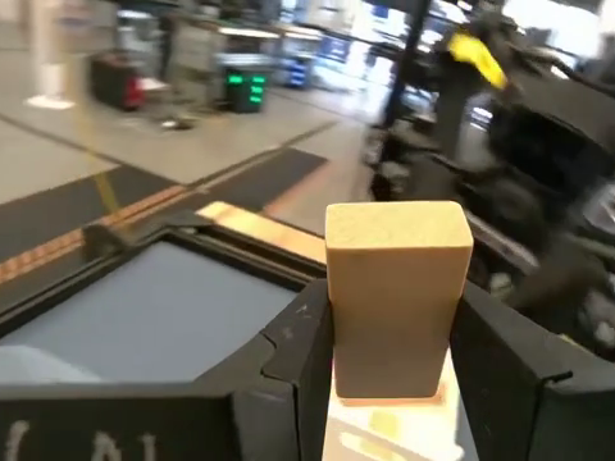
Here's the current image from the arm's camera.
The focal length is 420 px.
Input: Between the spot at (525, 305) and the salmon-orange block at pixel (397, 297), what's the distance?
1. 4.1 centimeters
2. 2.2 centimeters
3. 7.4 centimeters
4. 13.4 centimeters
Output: 4
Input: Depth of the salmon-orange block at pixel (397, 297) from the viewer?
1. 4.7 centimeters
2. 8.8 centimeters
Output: 2
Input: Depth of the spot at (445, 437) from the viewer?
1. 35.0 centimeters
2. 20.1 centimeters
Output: 1
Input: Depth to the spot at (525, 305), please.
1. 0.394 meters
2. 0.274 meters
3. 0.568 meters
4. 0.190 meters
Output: 4
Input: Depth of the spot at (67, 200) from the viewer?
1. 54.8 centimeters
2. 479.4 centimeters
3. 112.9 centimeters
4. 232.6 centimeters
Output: 4
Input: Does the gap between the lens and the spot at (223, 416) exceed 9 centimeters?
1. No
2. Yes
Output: 1
